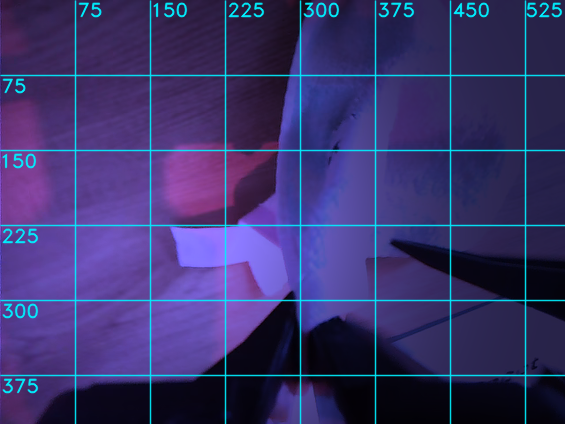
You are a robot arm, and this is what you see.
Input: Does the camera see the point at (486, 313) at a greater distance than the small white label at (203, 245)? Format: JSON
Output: {"estimate": true}
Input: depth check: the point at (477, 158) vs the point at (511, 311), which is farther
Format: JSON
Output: {"estimate": "point at (511, 311)"}
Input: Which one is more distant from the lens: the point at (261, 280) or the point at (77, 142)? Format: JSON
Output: {"estimate": "point at (261, 280)"}
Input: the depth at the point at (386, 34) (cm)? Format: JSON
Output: {"estimate_cm": 18.5}
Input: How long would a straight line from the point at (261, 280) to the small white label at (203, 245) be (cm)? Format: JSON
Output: {"estimate_cm": 4.7}
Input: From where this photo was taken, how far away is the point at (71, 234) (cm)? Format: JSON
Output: {"estimate_cm": 20.4}
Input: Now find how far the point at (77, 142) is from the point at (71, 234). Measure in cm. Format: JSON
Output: {"estimate_cm": 4.9}
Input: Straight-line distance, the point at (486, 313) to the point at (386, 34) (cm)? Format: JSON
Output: {"estimate_cm": 25.7}
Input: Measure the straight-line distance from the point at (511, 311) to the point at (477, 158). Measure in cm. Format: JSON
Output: {"estimate_cm": 20.4}
